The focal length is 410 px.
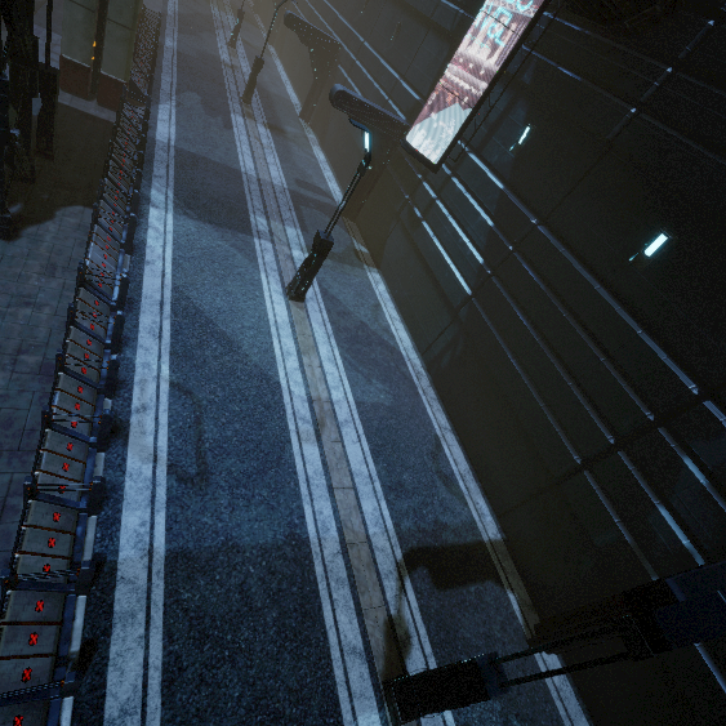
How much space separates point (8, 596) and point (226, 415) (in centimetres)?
482

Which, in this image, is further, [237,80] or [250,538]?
[237,80]

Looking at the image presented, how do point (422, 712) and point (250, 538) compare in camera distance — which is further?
point (250, 538)

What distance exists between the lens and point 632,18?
30.9 ft

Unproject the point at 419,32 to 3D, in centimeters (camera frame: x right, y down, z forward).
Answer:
(251, -1482, 1820)

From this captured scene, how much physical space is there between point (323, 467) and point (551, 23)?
14334mm

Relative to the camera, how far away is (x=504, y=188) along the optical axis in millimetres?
12931

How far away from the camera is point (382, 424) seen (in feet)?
39.3

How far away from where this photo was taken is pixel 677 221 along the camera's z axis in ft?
29.9

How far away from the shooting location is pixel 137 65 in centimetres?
1800

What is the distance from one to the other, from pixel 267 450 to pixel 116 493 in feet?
10.2

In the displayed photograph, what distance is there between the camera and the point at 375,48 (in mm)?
21856

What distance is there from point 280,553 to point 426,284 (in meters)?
10.9

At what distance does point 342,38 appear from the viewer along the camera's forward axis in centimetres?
2470

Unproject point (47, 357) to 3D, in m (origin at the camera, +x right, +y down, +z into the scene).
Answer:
(-6.45, -0.11, 8.13)

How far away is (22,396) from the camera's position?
7.44 meters

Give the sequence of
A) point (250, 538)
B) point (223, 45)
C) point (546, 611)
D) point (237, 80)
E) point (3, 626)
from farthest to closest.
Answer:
point (223, 45) > point (237, 80) > point (546, 611) > point (250, 538) > point (3, 626)

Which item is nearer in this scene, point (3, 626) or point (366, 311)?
point (3, 626)

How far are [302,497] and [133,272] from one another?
24.4 feet

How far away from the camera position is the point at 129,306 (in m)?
10.0

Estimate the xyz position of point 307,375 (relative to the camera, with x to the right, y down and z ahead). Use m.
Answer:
(-1.60, 0.36, 11.66)

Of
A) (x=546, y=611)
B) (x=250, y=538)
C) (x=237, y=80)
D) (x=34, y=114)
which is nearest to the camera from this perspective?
(x=250, y=538)

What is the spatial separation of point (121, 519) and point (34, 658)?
216cm
